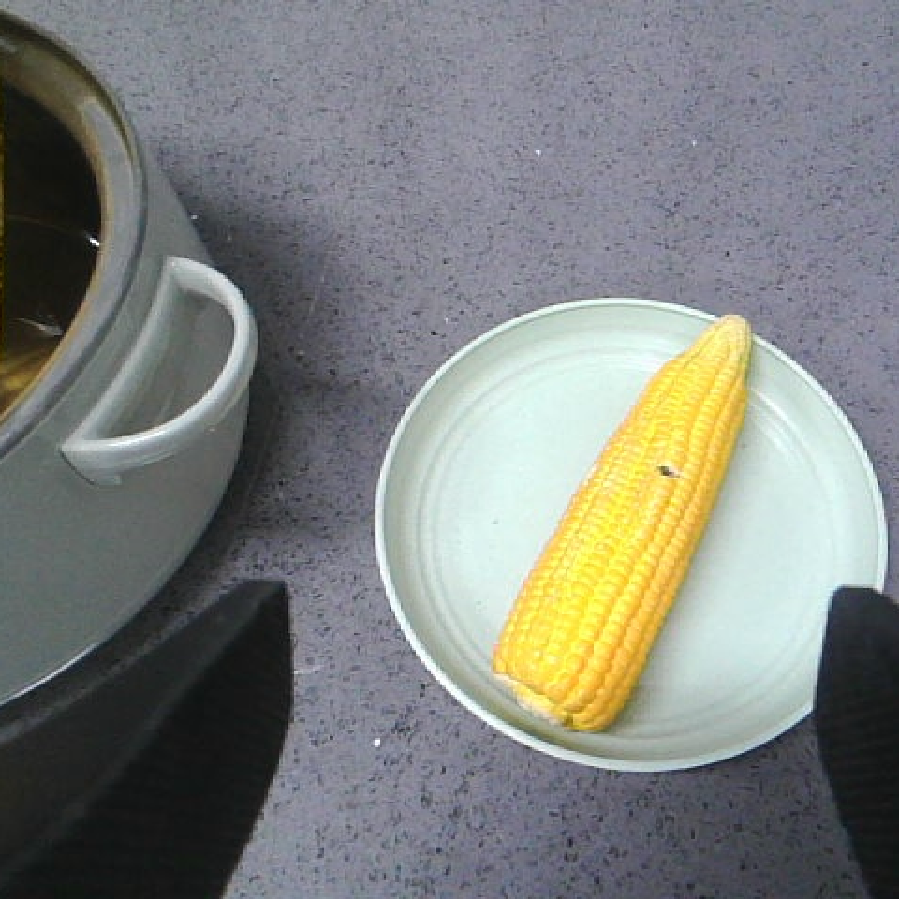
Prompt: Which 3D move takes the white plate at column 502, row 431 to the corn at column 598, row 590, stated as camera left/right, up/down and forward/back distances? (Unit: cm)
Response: 4 centimetres right, then 5 centimetres down, then 8 centimetres back

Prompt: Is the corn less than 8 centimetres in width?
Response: yes

